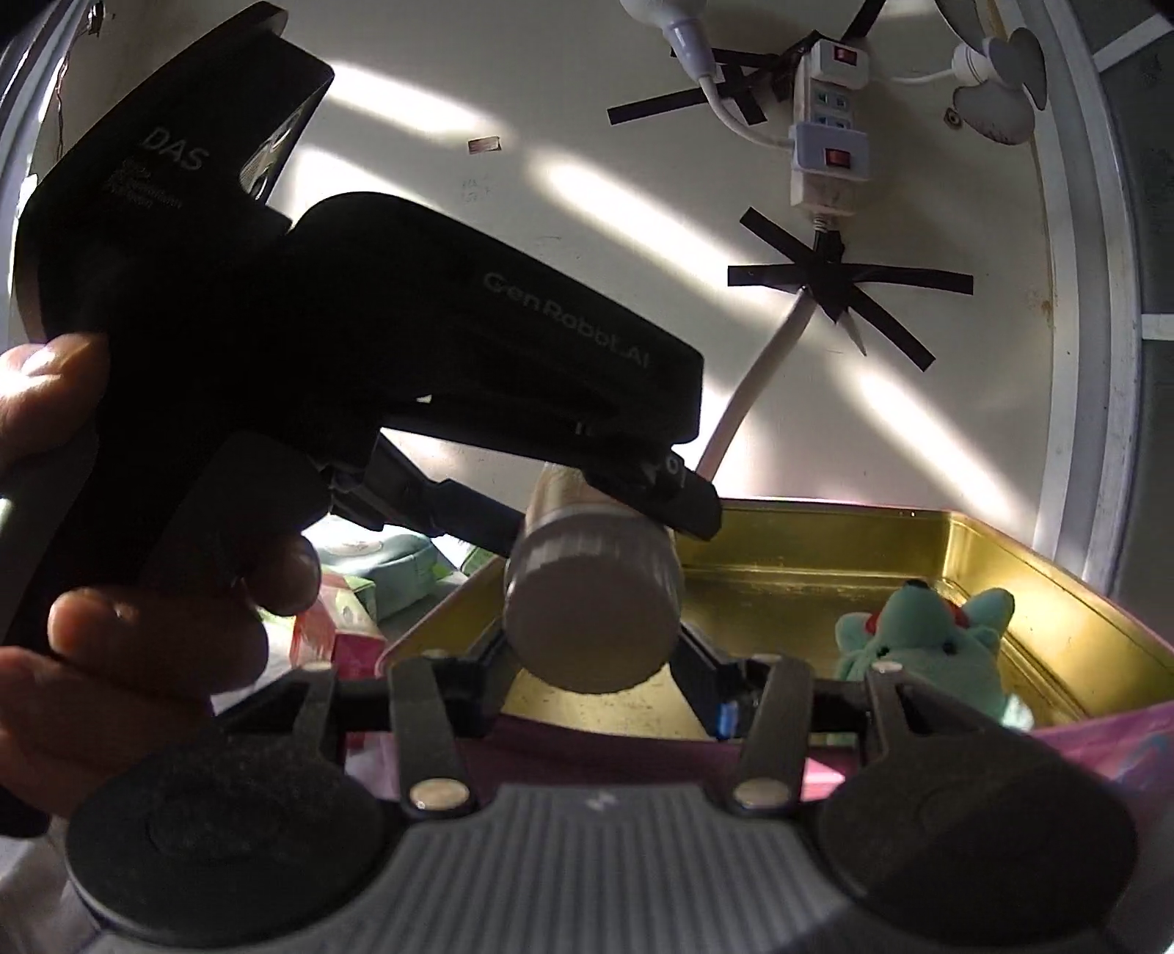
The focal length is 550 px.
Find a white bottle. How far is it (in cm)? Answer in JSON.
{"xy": [593, 571], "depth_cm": 10.5}
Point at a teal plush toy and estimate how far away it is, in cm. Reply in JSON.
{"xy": [947, 643], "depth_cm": 18.0}
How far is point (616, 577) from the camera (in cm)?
10.5
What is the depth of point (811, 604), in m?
0.367
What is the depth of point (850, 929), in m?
0.034
